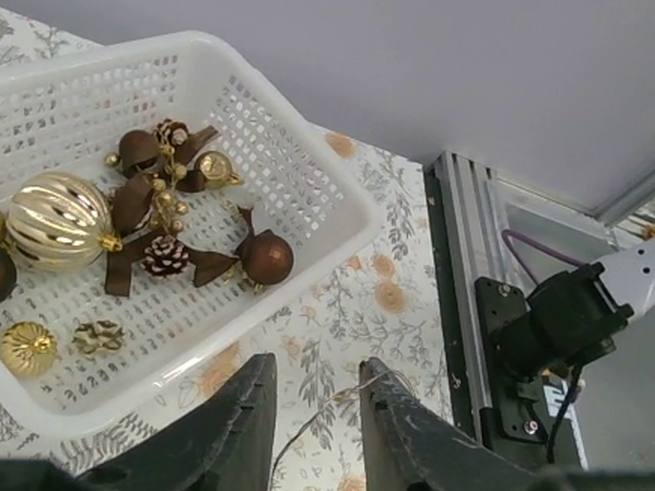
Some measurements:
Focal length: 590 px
range to the spot at pixel column 79, row 312 ... 46.3 cm
the spot at pixel column 654, row 378 distance to camera ... 76.6 cm
the spot at pixel column 580, row 176 distance from viewpoint ... 87.3 cm
the spot at pixel column 158, row 321 depth value ... 49.1 cm
lens-to-spot at pixel column 51, row 258 distance ... 43.5 cm
the spot at pixel column 20, row 407 to the spot at pixel column 51, row 258 straight line ... 15.0 cm
the spot at pixel column 130, row 380 distance from viewpoint ... 45.2 cm
est. distance the spot at pixel column 654, row 378 to the spot at pixel column 158, row 321 ... 64.9 cm
